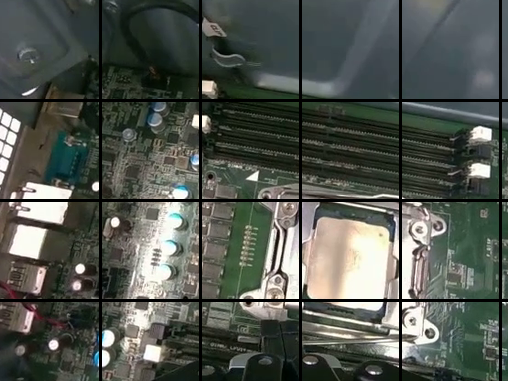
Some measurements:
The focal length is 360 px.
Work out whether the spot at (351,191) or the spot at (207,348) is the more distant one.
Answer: The spot at (351,191)
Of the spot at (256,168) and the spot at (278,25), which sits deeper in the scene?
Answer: The spot at (256,168)
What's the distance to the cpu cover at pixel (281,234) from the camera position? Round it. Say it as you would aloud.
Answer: Nineteen centimetres
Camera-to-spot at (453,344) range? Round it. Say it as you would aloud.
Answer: Eighteen centimetres
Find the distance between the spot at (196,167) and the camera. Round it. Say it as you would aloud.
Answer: Twenty centimetres
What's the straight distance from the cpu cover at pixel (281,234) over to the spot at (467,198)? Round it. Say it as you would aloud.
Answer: Eleven centimetres
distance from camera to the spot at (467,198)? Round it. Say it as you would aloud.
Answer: Twenty centimetres
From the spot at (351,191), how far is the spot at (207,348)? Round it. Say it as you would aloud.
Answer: Eleven centimetres
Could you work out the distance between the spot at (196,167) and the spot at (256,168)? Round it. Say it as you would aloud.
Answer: Three centimetres
